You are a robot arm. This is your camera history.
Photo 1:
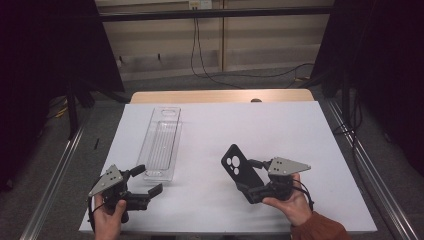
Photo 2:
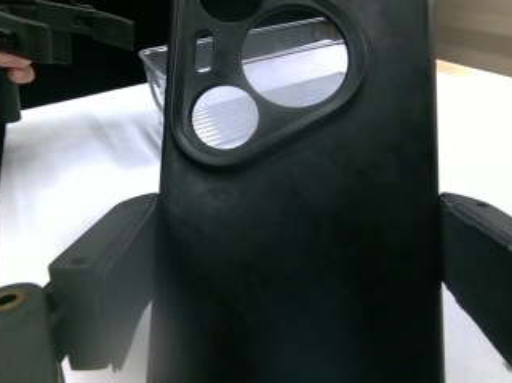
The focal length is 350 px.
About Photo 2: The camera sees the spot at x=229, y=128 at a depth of 34.5cm.
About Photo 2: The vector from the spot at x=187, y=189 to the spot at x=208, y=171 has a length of 0.6cm.
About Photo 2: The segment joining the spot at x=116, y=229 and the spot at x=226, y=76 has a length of 4.0cm.
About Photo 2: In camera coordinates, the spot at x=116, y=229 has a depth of 7.0cm.
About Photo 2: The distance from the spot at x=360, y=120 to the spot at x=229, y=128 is 27.4cm.
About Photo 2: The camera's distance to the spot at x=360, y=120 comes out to 7.9cm.
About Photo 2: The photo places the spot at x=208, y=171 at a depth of 7.7cm.
